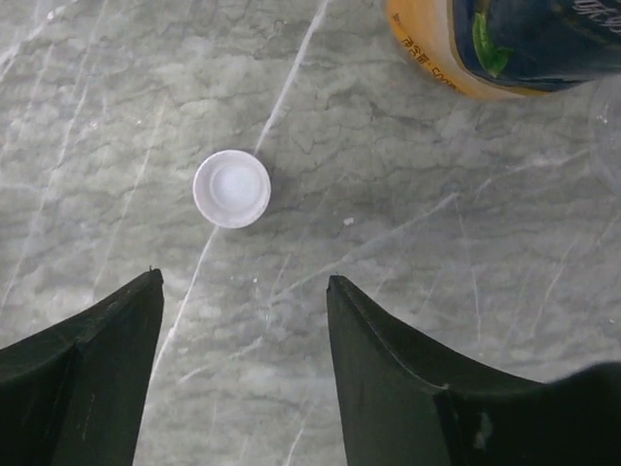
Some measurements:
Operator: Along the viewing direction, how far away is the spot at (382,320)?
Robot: approx. 106 mm
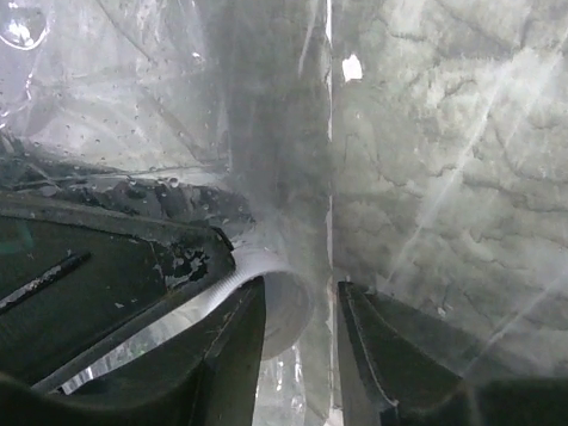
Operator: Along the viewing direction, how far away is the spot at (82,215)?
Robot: approx. 129 mm
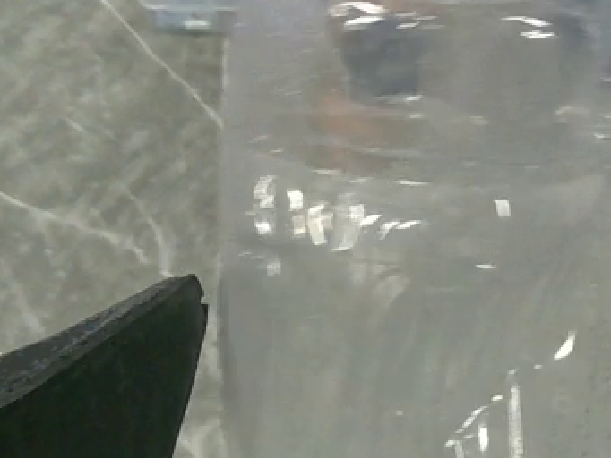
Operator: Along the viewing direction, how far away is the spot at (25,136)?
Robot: approx. 545 mm
